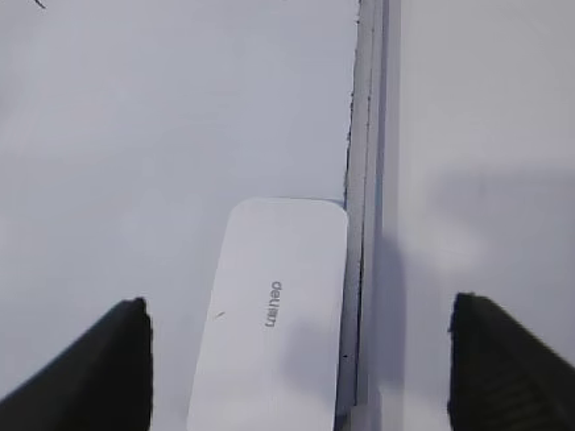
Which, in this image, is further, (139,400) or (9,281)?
(9,281)

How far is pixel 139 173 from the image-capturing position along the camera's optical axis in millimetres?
388

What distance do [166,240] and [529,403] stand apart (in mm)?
292

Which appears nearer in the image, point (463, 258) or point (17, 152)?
point (463, 258)

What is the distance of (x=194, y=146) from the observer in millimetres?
397

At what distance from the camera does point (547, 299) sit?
333 millimetres

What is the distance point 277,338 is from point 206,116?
0.174 metres

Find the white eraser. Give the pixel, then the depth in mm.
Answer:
[272, 332], 293 mm

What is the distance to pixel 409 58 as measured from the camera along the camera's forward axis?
0.437m

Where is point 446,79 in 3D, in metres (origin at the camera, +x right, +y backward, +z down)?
(0.105, -0.423, -0.090)

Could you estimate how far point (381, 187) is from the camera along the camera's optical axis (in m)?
0.381

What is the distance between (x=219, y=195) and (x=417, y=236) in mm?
115

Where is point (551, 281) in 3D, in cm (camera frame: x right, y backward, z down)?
(13.9, -33.8, 3.5)

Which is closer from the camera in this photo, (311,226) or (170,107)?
(311,226)

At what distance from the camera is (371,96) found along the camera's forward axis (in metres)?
0.412

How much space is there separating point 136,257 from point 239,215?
64mm

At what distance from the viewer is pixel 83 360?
0.094 metres

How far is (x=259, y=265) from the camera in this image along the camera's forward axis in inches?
12.44
